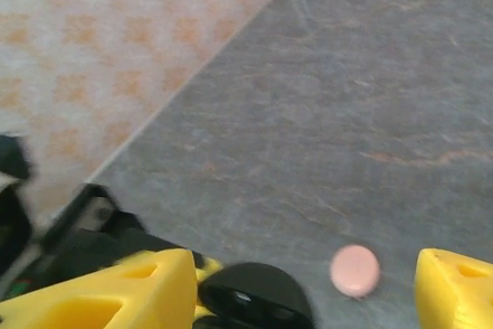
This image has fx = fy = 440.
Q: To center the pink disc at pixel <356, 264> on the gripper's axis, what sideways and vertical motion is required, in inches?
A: 2.0in right; 10.2in down
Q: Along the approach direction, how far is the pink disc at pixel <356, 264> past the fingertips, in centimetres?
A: 24.9cm
